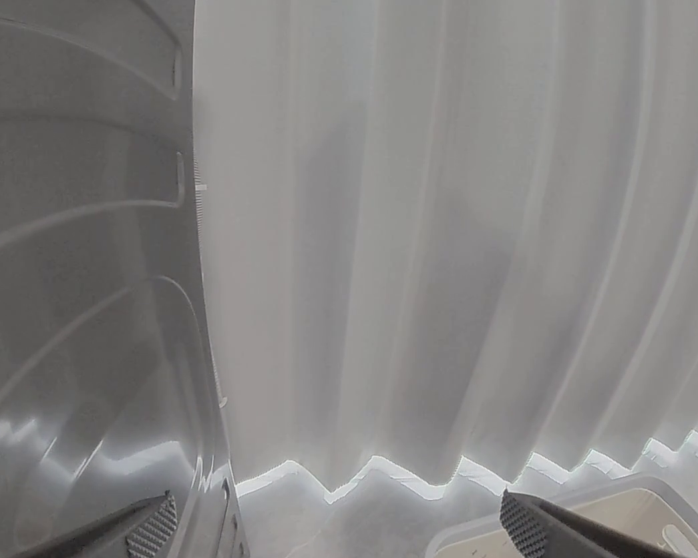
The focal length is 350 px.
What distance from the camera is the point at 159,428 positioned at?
22.1 centimetres

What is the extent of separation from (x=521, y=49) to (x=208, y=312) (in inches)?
22.83

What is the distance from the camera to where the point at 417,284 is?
1.965ft

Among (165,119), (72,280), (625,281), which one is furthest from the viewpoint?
(625,281)

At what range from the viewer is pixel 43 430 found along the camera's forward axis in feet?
0.35

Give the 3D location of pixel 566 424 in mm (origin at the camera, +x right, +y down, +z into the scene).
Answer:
(524, 331, 708)

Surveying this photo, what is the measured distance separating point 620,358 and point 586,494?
0.43 m

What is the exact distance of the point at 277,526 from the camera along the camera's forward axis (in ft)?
1.89

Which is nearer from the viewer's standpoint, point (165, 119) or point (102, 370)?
point (102, 370)

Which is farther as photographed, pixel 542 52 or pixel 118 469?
pixel 542 52

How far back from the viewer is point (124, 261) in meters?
0.18

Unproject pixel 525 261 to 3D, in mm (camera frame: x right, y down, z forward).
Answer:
(263, -30, 494)

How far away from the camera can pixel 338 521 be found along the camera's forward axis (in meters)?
0.60

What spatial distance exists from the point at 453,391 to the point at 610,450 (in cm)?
59.2

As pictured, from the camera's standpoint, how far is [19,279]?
0.338ft

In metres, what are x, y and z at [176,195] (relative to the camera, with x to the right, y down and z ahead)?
(-0.134, -0.068, 0.254)

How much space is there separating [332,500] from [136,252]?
67.4cm

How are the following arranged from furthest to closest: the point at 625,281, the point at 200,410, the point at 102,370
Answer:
the point at 625,281 > the point at 200,410 > the point at 102,370

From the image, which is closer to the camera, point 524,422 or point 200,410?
point 200,410

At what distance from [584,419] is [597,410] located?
4.0 centimetres

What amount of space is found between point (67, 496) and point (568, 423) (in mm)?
914

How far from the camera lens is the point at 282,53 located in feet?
1.46

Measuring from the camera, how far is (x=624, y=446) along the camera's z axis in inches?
28.20
